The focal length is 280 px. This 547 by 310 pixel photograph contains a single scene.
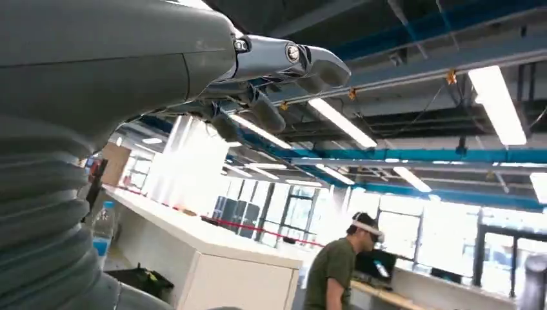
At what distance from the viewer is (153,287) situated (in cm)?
74.9
